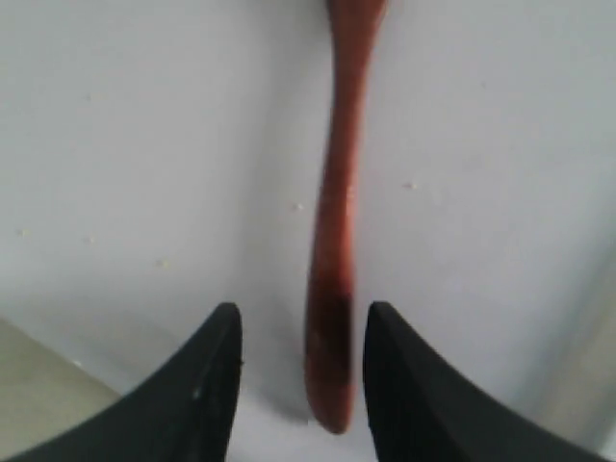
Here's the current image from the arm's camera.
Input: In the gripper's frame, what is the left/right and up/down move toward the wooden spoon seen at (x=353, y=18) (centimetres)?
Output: right 1.4 centimeters, up 7.6 centimeters
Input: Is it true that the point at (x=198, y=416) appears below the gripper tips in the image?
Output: yes
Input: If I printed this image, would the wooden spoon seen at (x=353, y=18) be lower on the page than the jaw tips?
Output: no
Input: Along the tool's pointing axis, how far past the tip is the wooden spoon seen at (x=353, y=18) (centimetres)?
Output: about 4.2 centimeters
